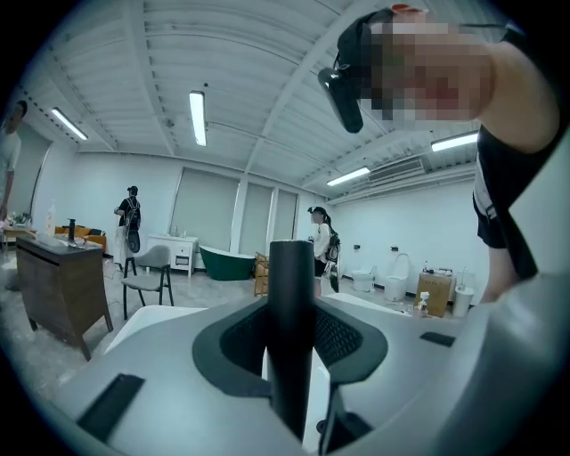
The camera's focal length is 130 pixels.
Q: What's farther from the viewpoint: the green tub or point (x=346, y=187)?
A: point (x=346, y=187)
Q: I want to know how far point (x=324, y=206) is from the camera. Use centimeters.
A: ~468 cm
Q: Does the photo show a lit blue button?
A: no
